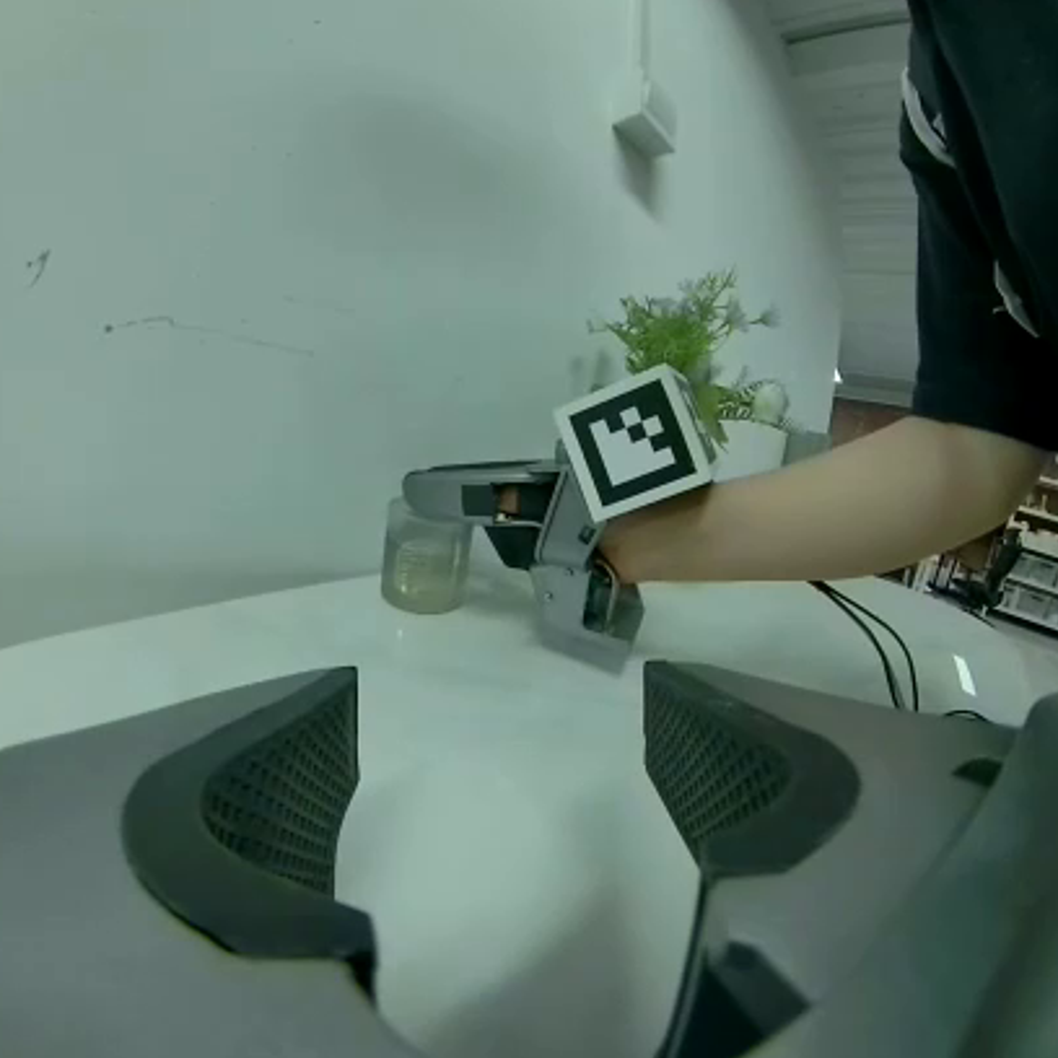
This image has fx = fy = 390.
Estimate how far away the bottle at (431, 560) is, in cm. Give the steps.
Real span ≈ 6.1 cm
Endpoints: (385, 555), (467, 565)
Span in the image = √((467 - 385)² + (565 - 555)²) = 83 px
Depth = focal length · real span / span in the image = 390 · 6.1 / 83 = 28.7 cm
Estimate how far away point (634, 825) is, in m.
0.137
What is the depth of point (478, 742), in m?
0.178
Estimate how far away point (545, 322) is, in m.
0.392
